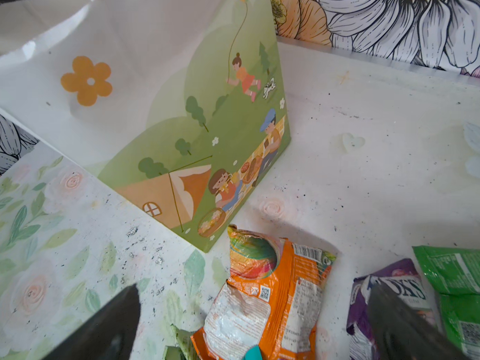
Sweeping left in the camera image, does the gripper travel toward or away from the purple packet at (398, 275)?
away from
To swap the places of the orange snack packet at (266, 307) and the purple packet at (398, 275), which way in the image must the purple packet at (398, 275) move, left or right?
left
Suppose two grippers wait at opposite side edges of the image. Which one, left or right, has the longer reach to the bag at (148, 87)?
right
